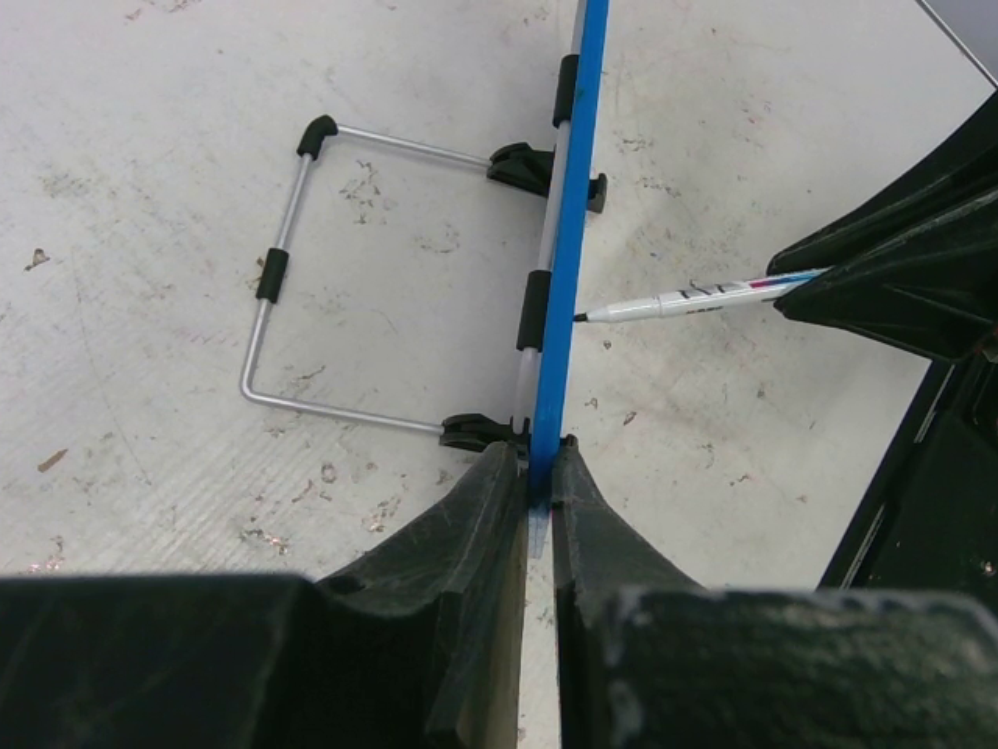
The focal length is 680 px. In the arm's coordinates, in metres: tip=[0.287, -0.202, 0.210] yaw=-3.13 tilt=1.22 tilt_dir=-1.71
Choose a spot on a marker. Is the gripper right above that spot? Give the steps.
Marker: at (707, 297)
Where the gripper would land: (398, 530)
Error right in the picture ≈ 0.092 m
Error up in the picture ≈ 0.083 m
Picture right, in the arm's axes = (cos(yaw), sin(yaw)) = (cos(-3.13), sin(-3.13)) = (-1.000, -0.012)
Picture up, in the arm's axes = (-sin(yaw), cos(yaw)) = (0.012, -1.000)
Move = error right × picture right + error up × picture up = 0.092 × (-1.000, -0.012) + 0.083 × (0.012, -1.000) = (-0.091, -0.084) m
New position = tip + move = (0.287, -0.202) + (-0.091, -0.084) = (0.196, -0.286) m
Distance to move = √((-0.091)² + (-0.084)²) = 0.124 m
Lined up (within 0.02 m)? 0.124 ≥ 0.02, so no
